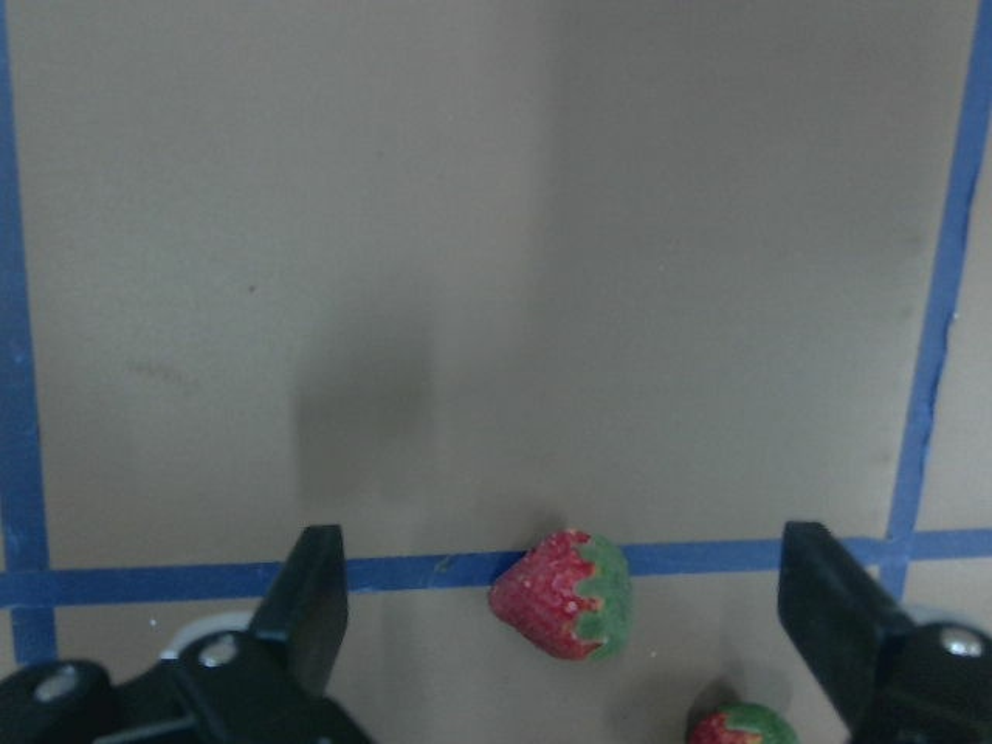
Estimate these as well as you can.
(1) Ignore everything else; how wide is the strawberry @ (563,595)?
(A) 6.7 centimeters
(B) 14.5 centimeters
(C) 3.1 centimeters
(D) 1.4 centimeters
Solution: C
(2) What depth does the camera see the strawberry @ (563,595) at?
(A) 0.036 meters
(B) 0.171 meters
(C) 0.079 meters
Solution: B
